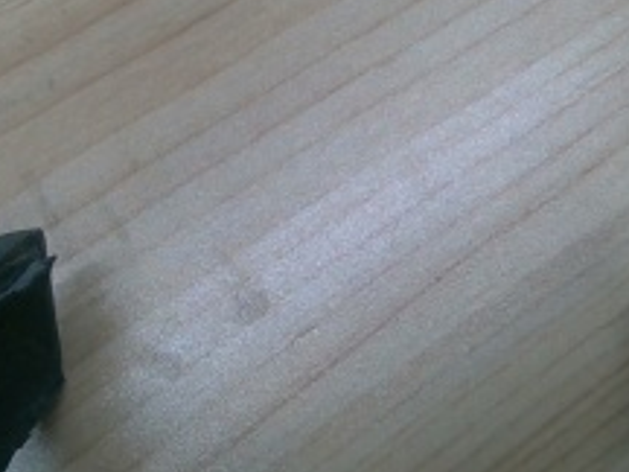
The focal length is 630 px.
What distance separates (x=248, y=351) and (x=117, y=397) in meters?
0.021

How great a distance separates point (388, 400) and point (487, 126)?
0.166 ft

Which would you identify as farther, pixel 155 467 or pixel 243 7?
pixel 243 7

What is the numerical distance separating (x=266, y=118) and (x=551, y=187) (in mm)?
51

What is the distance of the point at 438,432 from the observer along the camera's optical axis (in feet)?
0.319

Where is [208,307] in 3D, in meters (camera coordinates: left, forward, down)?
(0.017, 0.101, 0.011)

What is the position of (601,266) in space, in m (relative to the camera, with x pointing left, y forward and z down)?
(-0.047, 0.105, 0.005)

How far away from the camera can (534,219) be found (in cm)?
10.7

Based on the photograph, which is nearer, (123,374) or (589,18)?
(123,374)

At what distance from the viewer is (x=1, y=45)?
0.114 meters

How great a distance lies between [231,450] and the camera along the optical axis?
96 millimetres

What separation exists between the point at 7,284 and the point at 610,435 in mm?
88

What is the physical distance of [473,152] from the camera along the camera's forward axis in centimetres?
11.1

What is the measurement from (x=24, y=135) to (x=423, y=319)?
0.075 meters

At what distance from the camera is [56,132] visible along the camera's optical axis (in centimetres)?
11.0

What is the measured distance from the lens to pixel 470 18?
11.9 cm

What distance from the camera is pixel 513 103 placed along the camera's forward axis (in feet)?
0.373

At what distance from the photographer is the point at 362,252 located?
0.344 ft

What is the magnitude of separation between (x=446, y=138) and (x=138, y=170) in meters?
0.054

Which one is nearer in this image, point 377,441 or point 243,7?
point 377,441

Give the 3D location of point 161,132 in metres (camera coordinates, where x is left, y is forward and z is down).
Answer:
(0.027, 0.110, -0.018)
